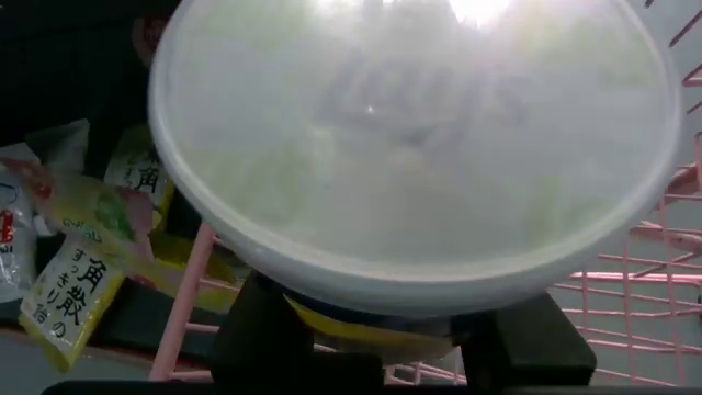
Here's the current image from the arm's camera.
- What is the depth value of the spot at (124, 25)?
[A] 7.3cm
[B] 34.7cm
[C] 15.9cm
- [B]
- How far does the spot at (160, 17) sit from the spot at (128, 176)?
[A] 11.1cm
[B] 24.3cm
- [B]
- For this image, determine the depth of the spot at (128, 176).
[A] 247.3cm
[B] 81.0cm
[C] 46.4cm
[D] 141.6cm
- [C]
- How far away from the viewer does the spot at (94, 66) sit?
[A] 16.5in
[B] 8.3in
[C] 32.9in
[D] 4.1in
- [A]
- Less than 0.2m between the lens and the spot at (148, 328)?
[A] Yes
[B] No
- [B]
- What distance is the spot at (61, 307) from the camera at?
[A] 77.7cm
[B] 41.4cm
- [B]
